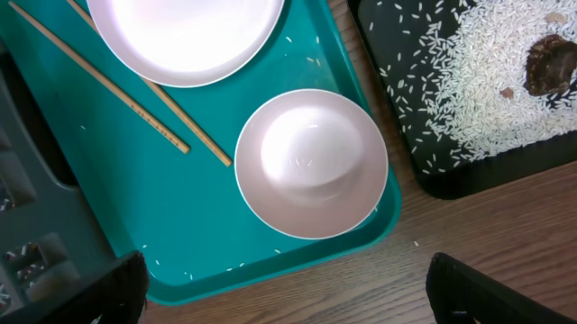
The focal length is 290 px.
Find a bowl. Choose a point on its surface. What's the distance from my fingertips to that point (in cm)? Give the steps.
Where the fingertips would meet: pixel (285, 268), depth ≈ 9.5 cm
Bowl: pixel (311, 161), depth ≈ 27.4 cm
Ahead = object depth − fingertip depth = 27.4 − 9.5 = 17.9 cm
Right of the fingertips ≈ 2.4 cm
Down from the fingertips ≈ -3.4 cm
Total distance = √(ahead² + right² + down²) = √(17.9² + 2.4² + (-3.4)²) = 18.4 cm
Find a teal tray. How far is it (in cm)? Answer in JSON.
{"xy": [173, 212], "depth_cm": 31.5}
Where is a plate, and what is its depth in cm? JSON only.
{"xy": [185, 41], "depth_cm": 27.4}
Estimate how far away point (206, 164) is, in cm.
29.7
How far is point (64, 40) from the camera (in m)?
0.299
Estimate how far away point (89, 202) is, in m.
0.319
